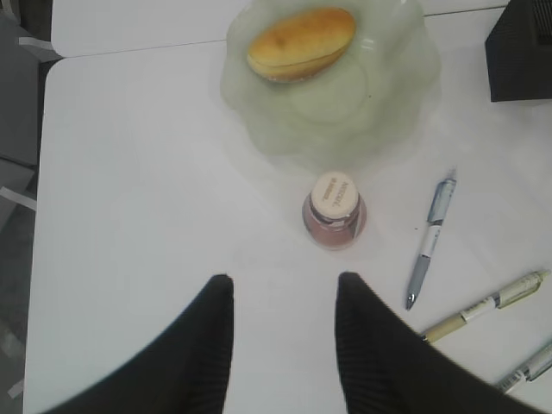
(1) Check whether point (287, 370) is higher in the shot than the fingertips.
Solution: no
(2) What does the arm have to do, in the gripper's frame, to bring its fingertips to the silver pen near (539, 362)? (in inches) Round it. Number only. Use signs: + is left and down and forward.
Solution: -9, 8, 8
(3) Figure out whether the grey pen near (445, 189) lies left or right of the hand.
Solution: right
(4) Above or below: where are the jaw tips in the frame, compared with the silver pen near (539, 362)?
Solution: above
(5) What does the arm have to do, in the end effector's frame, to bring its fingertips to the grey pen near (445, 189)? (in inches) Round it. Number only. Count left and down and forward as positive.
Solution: -7, 3, 12
